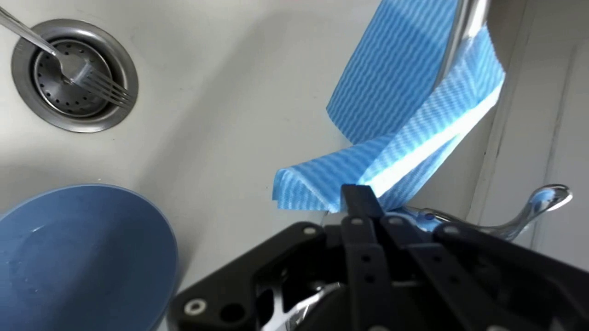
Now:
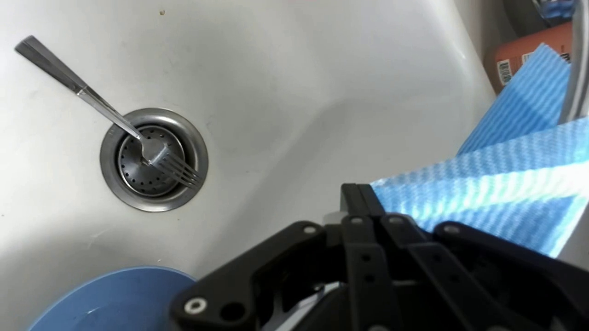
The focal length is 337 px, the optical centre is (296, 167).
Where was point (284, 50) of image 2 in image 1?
out of view
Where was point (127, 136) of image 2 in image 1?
[40, 51]
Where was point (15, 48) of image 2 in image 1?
out of view
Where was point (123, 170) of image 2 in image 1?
[43, 89]
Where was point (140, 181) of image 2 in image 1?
[65, 102]
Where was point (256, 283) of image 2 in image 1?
on the gripper
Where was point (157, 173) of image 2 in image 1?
[83, 92]
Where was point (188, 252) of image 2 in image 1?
[128, 170]
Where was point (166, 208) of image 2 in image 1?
[98, 128]
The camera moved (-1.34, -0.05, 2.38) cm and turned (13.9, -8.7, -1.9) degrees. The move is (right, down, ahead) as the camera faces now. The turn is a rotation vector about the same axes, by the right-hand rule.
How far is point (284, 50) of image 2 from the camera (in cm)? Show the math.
Match in image 1: out of view, so can't triangulate
Depth: about 46.0 cm
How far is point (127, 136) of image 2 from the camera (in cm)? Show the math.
Match in image 1: (40, 51)
Lens distortion: small
Corrected for the turn = (40, 51) rotated by (-13.9, 8.7, 1.9) degrees = (125, 137)
Shift in x = 125 - 127 = -2 px, too small to triangulate
Depth: about 34.9 cm
